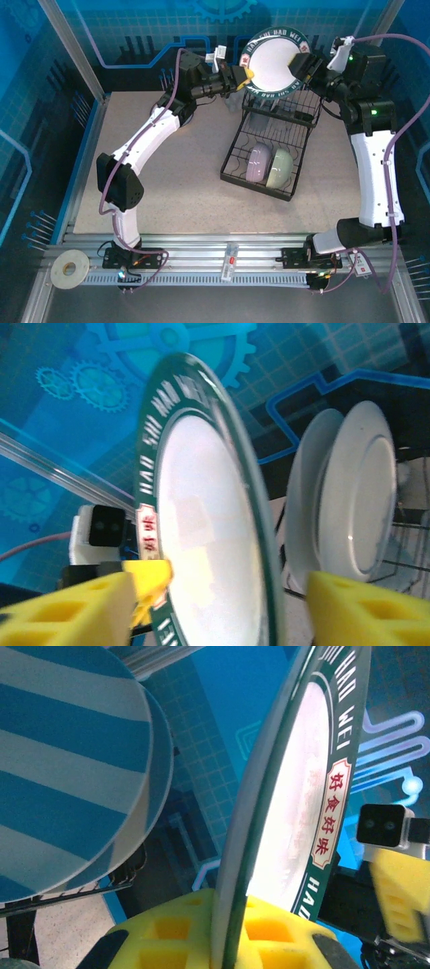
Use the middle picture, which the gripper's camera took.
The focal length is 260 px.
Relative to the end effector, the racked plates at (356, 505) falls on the right.
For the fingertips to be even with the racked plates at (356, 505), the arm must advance 12.0 cm.
